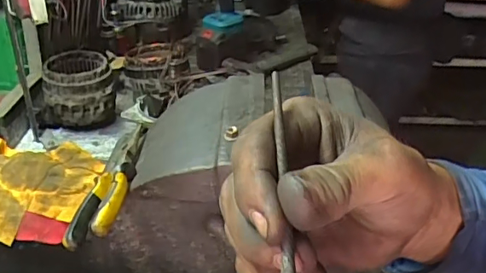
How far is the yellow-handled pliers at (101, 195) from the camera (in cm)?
53.6
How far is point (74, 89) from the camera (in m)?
0.908
